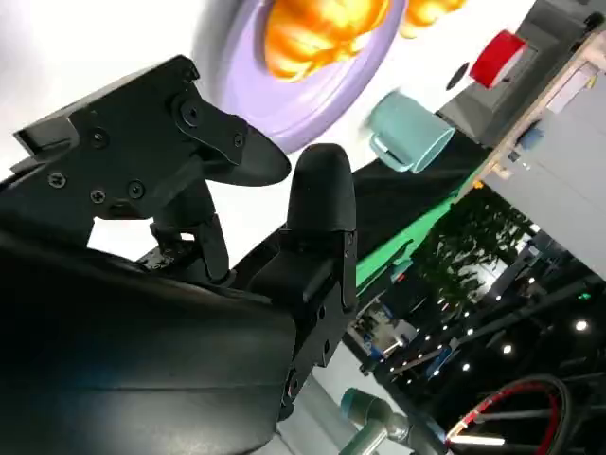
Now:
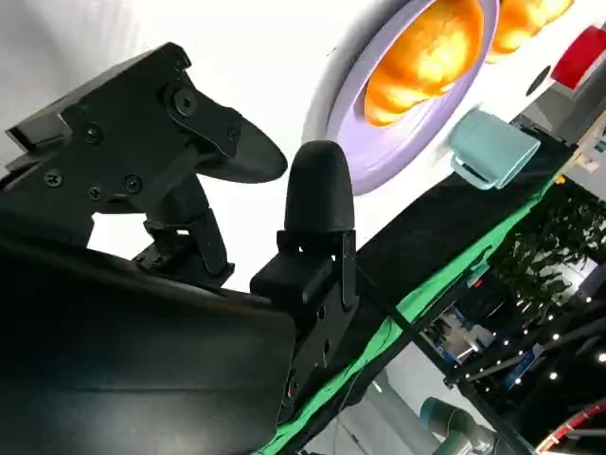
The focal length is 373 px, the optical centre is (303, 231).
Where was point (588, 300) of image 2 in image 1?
[498, 298]
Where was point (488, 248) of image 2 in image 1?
[409, 242]
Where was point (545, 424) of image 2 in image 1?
[458, 411]
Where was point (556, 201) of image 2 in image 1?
[474, 207]
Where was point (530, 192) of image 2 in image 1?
[450, 189]
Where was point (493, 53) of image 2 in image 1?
[409, 24]
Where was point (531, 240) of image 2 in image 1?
[453, 241]
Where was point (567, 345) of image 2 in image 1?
[479, 339]
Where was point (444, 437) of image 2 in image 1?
[362, 425]
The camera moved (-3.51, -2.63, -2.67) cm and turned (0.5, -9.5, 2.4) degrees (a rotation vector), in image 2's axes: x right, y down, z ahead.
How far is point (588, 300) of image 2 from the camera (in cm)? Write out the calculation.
Match in image 1: (498, 298)
Lens distortion: small
Corrected for the turn = (498, 298) rotated by (-0.5, 9.5, -2.4) degrees = (589, 299)
Disparity in x = 589 - 588 = 1 px, too small to triangulate
Estimated depth: about 407.4 cm
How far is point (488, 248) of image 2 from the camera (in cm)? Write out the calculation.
Match in image 1: (409, 242)
Lens distortion: small
Corrected for the turn = (409, 242) rotated by (-0.5, 9.5, -2.4) degrees = (480, 240)
Disparity in x = 480 - 488 = -8 px, too small to triangulate
Estimated depth: about 113.2 cm
